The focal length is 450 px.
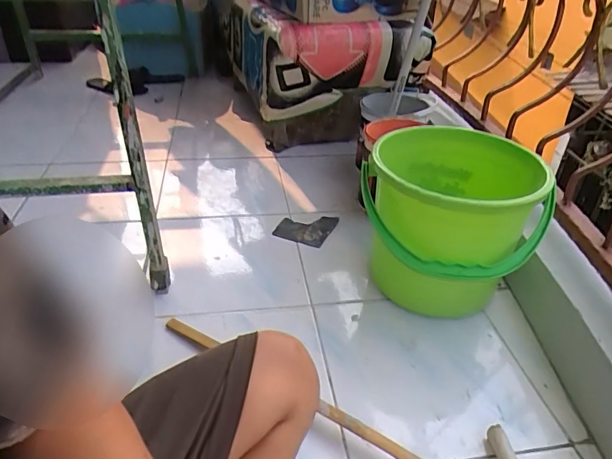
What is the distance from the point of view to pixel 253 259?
0.921 m

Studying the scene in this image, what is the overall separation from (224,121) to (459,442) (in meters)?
1.325

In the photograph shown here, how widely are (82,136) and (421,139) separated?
1.343 m

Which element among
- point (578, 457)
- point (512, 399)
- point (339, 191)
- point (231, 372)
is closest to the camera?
point (231, 372)

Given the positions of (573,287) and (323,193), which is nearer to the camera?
(573,287)

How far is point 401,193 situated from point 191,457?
0.440 m

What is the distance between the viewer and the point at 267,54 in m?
1.225

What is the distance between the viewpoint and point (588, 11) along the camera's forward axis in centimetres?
104.7

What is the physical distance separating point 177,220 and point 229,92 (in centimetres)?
97.6

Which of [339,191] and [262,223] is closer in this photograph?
[262,223]

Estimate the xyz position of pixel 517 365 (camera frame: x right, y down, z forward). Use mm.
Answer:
(327, 210, 695)

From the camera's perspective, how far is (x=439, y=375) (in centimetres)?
69.1

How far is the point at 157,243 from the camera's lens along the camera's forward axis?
808 mm

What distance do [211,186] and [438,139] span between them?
0.582m

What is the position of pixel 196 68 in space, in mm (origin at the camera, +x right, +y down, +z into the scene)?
(-481, -706, 1974)

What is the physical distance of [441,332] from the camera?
29.43 inches

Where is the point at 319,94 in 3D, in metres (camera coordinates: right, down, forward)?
(0.041, -0.423, 1.406)

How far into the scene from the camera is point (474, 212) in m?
0.640

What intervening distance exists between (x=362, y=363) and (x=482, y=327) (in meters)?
0.218

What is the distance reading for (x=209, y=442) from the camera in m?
0.450

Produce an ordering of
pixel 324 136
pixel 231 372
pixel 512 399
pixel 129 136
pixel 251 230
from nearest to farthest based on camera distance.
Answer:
pixel 231 372
pixel 512 399
pixel 129 136
pixel 251 230
pixel 324 136

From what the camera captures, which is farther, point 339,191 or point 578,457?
point 339,191

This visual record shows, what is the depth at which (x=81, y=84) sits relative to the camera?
1.963 m
